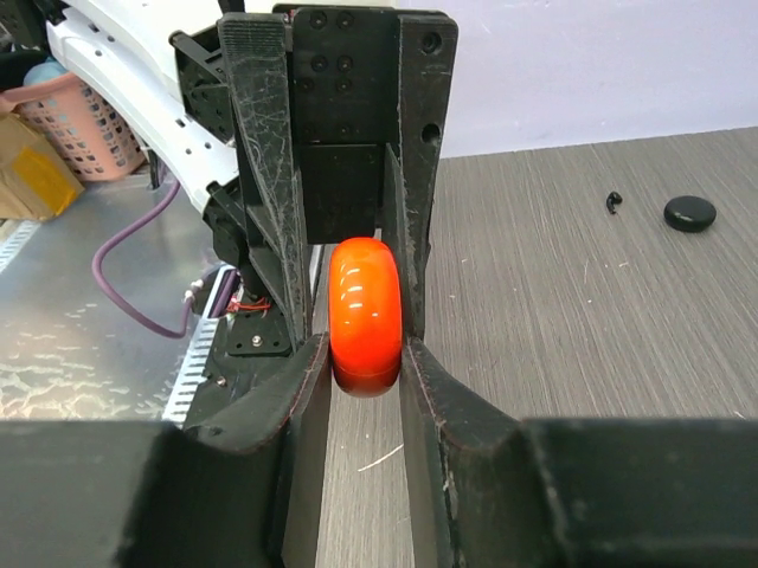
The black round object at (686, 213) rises 1.9 centimeters from the work surface.
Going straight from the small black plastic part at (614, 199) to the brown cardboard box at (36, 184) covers 80.9 centimeters.
